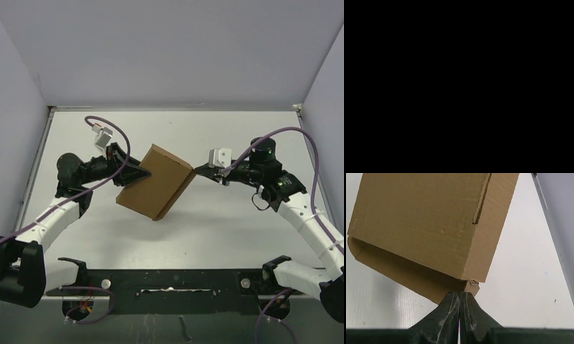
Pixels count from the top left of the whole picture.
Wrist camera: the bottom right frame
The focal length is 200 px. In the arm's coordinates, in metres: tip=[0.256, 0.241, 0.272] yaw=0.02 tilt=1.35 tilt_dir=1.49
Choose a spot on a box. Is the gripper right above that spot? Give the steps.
Box: at (428, 206)
Spot straight below the gripper: (401, 339)
Error right in the image ≈ -0.029 m (measured parallel to the ground, though from here the point appears right of the landing spot)
Error up in the image ≈ 0.077 m
Image right, in the arm's axes = (cos(yaw), sin(yaw)) = (cos(0.02), sin(0.02)) = (1.000, 0.020)
Image up, in the arm's axes = (-sin(yaw), cos(yaw)) = (-0.020, 1.000)
Move = error right × image right + error up × image up = -0.029 × (1.000, 0.020) + 0.077 × (-0.020, 1.000) = (-0.031, 0.076) m
Target = tip + move = (0.256, 0.241) + (-0.031, 0.076) = (0.225, 0.317) m
Distance to move = √((-0.031)² + 0.076²) = 0.082 m
Lined up (within 0.02 m)? 0.082 ≥ 0.02, so no
